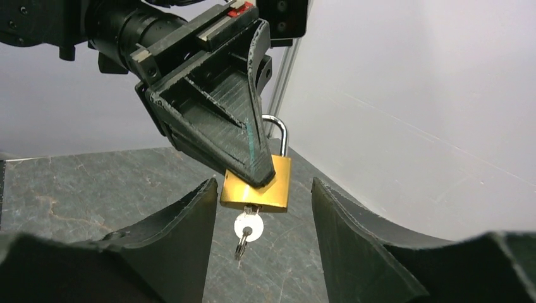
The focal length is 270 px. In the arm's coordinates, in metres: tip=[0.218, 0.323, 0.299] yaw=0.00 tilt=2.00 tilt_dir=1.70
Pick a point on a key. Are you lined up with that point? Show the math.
Key: at (248, 222)
Going straight down, the gripper lands at: (264, 183)
Offset right in the picture: about -0.004 m
Offset up in the picture: about -0.017 m
Picture right, in the arm's axes = (cos(yaw), sin(yaw)) = (cos(0.00), sin(0.00)) = (1.000, 0.000)
Picture up, in the arm's axes = (-sin(yaw), cos(yaw)) = (0.000, 1.000)
Move = offset right * picture right + offset up * picture up = -0.004 * (1.000, 0.000) + (-0.017) * (0.000, 1.000) = (-0.004, -0.017) m
Target = tip + move = (0.218, 0.323) + (-0.004, -0.017) = (0.214, 0.306) m
Distance to move = sqrt((-0.004)^2 + (-0.017)^2) = 0.017 m
Lined up (within 0.02 m)? 0.017 < 0.02, so yes
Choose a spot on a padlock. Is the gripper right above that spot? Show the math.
Padlock: at (241, 195)
Going straight down, the gripper lands at: (264, 183)
Offset right in the picture: about -0.011 m
Offset up in the picture: about -0.008 m
Picture right, in the arm's axes = (cos(yaw), sin(yaw)) = (cos(0.00), sin(0.00)) = (1.000, 0.000)
Picture up, in the arm's axes = (-sin(yaw), cos(yaw)) = (0.000, 1.000)
Move = offset right * picture right + offset up * picture up = -0.011 * (1.000, 0.000) + (-0.008) * (0.000, 1.000) = (-0.011, -0.008) m
Target = tip + move = (0.218, 0.323) + (-0.011, -0.008) = (0.207, 0.315) m
Distance to move = sqrt((-0.011)^2 + (-0.008)^2) = 0.014 m
Lined up (within 0.02 m)? 0.014 < 0.02, so yes
